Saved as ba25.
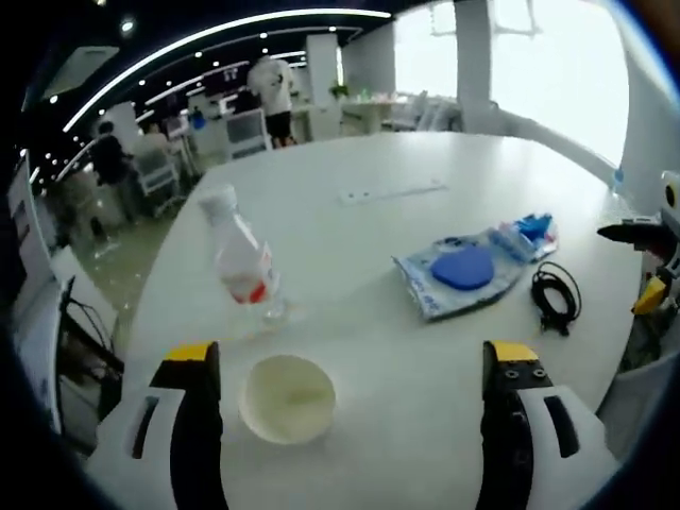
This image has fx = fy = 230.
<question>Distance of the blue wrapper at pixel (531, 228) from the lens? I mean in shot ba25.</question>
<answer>The depth is 0.316 m.</answer>
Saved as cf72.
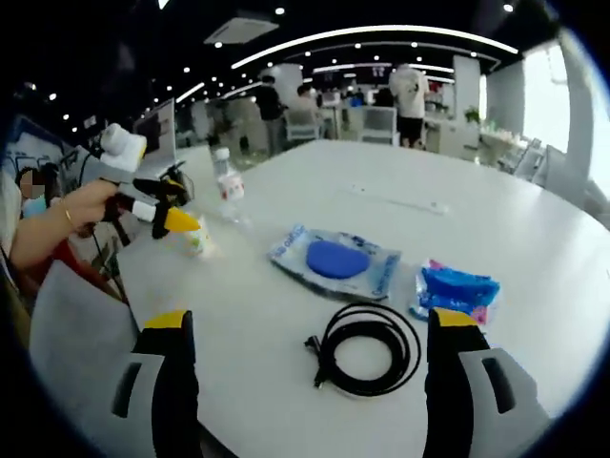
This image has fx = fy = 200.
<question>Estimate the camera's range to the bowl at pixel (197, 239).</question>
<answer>Approximately 0.344 m.</answer>
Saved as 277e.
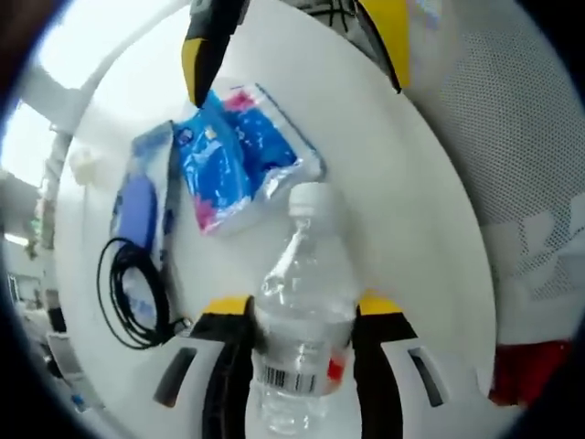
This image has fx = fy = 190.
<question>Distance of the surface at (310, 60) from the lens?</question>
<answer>The camera is 0.173 m from the surface at (310, 60).</answer>
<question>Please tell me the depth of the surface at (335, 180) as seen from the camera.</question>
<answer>It's about 0.141 m away.</answer>
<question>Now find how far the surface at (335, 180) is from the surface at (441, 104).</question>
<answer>roughly 0.144 m</answer>
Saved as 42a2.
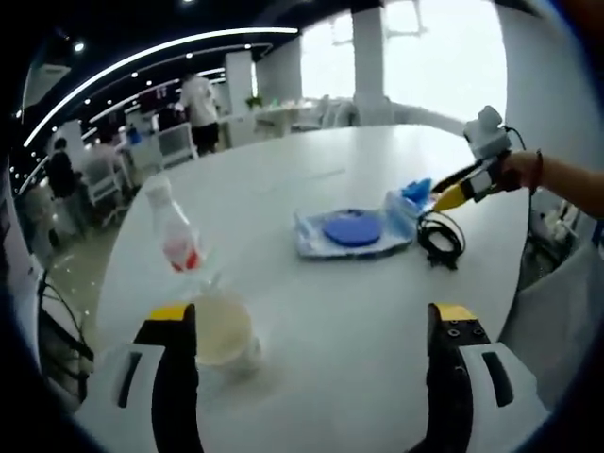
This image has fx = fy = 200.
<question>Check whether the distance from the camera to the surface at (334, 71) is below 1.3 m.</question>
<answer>no</answer>
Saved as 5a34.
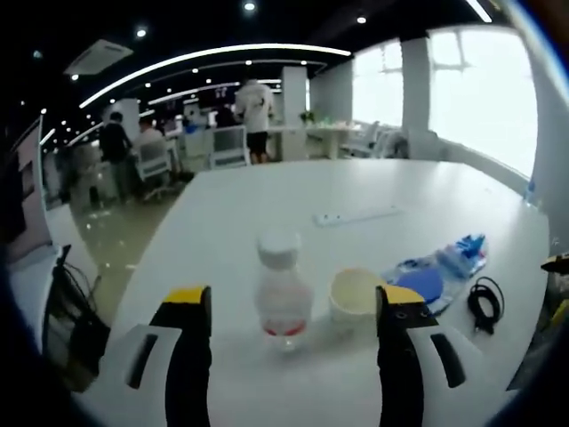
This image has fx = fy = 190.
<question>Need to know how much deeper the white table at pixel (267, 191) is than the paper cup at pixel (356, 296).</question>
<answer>The gap is 0.424 m.</answer>
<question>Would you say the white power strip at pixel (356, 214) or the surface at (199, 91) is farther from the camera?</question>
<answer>The surface at (199, 91) is the more distant one.</answer>
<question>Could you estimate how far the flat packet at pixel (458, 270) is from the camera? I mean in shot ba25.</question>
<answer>About 0.290 m from the camera.</answer>
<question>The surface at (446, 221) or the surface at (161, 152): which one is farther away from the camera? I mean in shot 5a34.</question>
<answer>It's the surface at (161, 152).</answer>
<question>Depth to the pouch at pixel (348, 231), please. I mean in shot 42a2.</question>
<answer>Looks like 0.350 m.</answer>
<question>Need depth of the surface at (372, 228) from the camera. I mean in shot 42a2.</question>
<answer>The surface at (372, 228) sits about 0.352 m away.</answer>
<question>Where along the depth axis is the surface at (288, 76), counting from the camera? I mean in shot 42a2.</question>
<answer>Its depth is about 4.134 m.</answer>
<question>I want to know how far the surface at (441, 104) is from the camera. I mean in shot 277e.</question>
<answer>Roughly 0.133 m.</answer>
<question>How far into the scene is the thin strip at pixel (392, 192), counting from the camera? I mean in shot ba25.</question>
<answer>Around 0.498 m.</answer>
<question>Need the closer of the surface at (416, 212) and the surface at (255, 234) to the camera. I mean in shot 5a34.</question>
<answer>The surface at (255, 234) is closer.</answer>
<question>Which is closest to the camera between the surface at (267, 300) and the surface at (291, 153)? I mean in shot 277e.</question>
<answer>That would be the surface at (267, 300).</answer>
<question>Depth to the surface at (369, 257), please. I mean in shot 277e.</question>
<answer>Somewhere near 0.127 m.</answer>
